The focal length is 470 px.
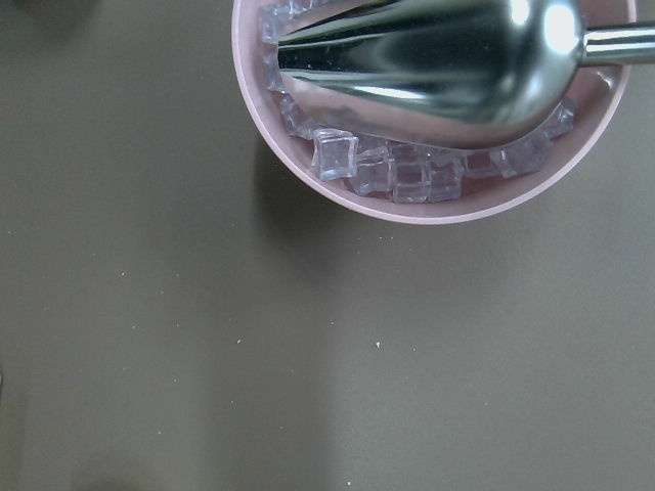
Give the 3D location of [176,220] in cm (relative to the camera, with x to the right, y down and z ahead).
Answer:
(-11.0, -1.7, 34.2)

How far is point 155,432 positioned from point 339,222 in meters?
0.202

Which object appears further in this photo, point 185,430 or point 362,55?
point 185,430

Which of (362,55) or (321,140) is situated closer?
(362,55)

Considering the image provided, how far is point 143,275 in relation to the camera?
344 millimetres

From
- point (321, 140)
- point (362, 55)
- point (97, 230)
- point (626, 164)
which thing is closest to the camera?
point (362, 55)

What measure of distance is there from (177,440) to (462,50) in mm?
313

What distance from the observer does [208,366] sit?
34.0 cm

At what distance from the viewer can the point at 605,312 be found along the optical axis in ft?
1.054

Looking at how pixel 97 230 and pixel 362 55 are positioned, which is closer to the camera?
pixel 362 55

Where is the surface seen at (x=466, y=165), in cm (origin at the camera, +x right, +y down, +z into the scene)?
(8.1, -4.6, 27.9)

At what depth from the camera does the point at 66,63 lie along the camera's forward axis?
348 millimetres

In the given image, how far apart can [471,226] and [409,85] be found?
127 mm

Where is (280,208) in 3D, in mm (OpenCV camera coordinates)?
(-34, -26, 337)

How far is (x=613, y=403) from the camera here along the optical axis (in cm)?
32.0

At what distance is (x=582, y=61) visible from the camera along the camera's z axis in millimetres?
221

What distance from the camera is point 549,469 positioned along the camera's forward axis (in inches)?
12.71

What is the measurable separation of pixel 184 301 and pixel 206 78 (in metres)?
0.162

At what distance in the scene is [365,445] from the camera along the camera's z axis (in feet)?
1.090

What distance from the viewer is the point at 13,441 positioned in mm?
349

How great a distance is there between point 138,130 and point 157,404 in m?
0.200

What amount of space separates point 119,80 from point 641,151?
0.370 metres

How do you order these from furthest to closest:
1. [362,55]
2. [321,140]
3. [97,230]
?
[97,230]
[321,140]
[362,55]
